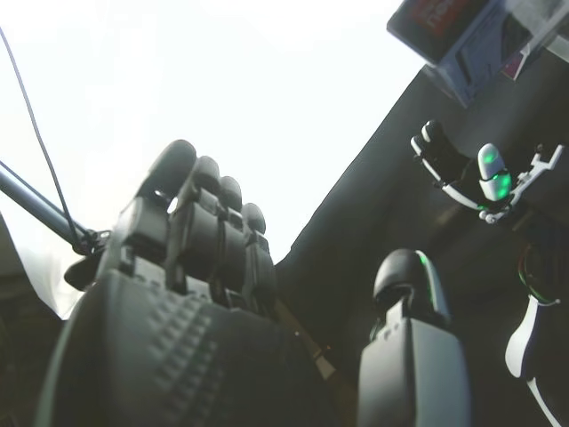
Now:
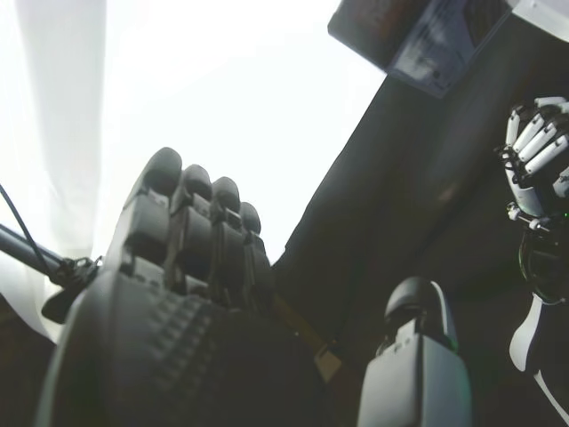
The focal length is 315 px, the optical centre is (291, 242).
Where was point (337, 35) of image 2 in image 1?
[395, 32]
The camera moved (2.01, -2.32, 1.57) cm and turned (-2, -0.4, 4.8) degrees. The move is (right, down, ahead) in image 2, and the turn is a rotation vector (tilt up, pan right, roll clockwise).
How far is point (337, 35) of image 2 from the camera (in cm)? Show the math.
Match in image 1: (395, 32)
Lens distortion: too large to triangulate
Depth by eye ~ 10.6 cm
